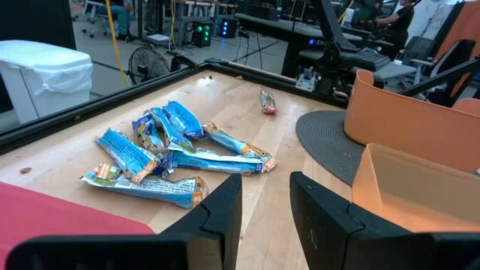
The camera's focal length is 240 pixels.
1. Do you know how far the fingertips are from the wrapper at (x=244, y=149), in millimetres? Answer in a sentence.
The gap between the jaw tips and the wrapper at (x=244, y=149) is about 249 mm.
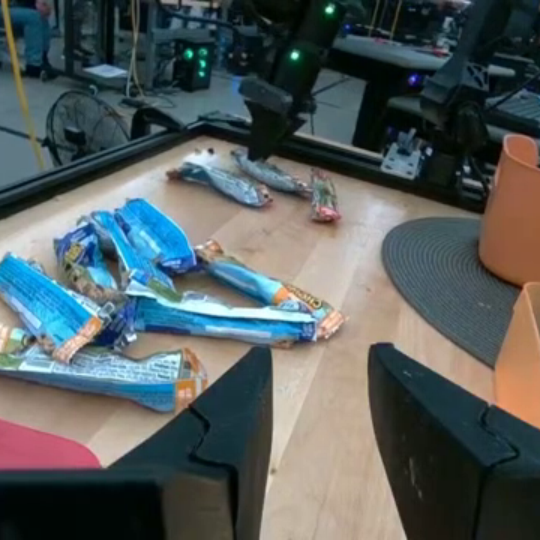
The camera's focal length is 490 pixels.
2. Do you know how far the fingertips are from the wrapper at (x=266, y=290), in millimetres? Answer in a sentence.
The gap between the jaw tips and the wrapper at (x=266, y=290) is about 253 mm.
